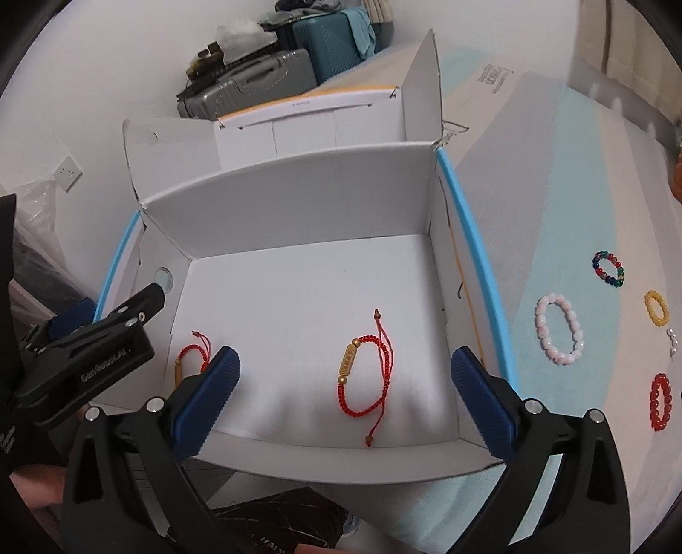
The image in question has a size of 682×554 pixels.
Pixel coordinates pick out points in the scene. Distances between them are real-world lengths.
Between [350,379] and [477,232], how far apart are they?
0.534 feet

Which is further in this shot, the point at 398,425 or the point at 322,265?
the point at 322,265

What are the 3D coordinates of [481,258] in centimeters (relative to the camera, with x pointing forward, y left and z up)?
(13.6, -7.7, 1.1)

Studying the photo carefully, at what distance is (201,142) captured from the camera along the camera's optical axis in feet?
1.183

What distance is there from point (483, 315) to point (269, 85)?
867 mm

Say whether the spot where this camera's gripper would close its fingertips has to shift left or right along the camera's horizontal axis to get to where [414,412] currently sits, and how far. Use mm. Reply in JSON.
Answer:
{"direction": "right", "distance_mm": 57}

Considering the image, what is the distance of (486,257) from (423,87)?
0.209m

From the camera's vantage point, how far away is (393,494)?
0.545ft

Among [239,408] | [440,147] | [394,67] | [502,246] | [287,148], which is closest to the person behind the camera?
[440,147]

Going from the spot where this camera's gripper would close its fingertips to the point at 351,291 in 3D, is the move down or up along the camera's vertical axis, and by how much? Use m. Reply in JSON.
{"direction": "up", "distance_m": 0.023}

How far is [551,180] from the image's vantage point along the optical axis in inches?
12.87

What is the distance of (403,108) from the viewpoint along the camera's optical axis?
0.367m

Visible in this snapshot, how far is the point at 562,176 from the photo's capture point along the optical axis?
330 mm

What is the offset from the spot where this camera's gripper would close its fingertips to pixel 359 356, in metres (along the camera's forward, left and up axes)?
(0.105, -0.010, -0.036)

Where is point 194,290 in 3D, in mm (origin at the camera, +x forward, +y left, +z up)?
(308, 204, -17)

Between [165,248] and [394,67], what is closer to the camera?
[165,248]

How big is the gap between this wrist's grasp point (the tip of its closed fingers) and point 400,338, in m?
0.120

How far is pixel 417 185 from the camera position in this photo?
23.2cm

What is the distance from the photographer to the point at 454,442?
175mm

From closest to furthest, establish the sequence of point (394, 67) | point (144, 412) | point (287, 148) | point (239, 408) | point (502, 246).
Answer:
point (144, 412), point (239, 408), point (502, 246), point (287, 148), point (394, 67)

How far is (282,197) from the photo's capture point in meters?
0.249

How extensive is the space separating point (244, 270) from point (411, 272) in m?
0.197

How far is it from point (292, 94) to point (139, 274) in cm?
79.1

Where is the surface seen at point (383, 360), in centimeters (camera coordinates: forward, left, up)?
(22.9, -3.2, -7.5)

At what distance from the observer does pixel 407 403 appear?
206 millimetres

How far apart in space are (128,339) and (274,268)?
22.1cm

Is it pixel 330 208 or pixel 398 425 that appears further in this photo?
pixel 330 208
